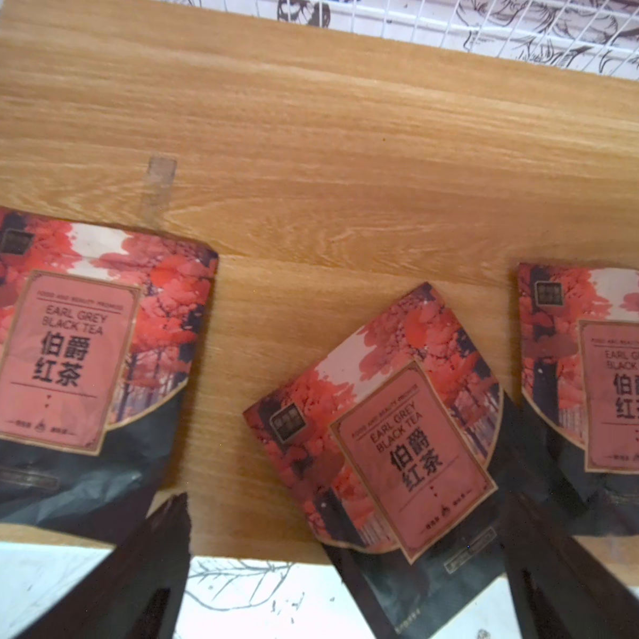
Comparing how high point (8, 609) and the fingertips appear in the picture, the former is lower.
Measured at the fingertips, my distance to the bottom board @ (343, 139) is 12.8 centimetres.
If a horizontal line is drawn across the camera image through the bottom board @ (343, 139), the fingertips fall below it.
